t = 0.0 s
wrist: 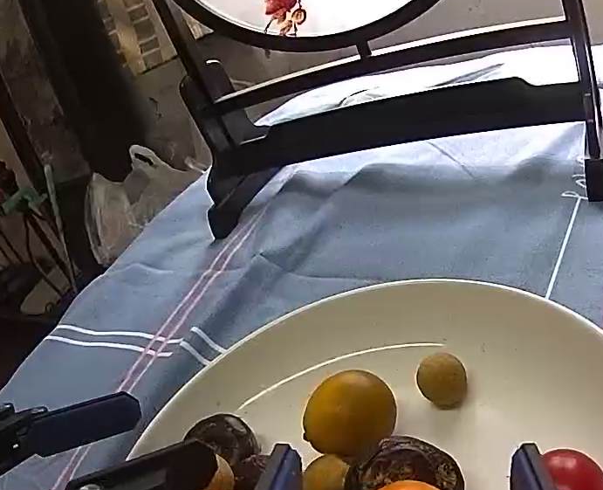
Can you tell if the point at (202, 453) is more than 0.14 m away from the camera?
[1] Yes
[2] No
[1] Yes

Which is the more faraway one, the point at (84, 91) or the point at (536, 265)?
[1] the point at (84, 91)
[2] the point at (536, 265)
[1] the point at (84, 91)

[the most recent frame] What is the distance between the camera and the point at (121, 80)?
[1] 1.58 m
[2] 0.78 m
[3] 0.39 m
[1] 1.58 m

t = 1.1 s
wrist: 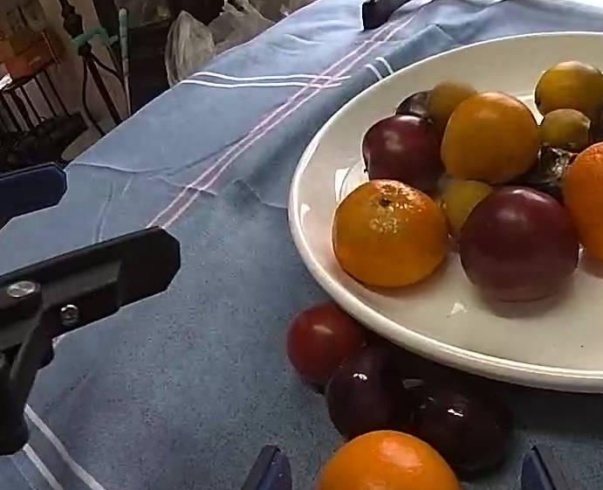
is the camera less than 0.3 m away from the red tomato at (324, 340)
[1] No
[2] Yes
[2] Yes

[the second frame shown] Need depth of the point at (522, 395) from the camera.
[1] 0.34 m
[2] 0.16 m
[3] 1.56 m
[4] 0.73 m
[2] 0.16 m

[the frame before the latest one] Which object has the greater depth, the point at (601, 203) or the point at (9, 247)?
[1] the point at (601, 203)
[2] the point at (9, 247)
[2] the point at (9, 247)

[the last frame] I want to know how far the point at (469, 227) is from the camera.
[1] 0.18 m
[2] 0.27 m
[1] 0.18 m

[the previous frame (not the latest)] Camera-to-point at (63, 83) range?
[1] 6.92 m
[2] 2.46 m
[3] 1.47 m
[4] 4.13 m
[3] 1.47 m

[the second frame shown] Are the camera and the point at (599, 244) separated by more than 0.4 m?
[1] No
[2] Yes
[1] No

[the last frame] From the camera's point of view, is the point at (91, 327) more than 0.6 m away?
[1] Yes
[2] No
[2] No

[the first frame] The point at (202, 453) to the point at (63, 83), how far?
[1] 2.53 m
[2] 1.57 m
[2] 1.57 m

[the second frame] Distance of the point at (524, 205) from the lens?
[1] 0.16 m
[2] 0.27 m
[1] 0.16 m

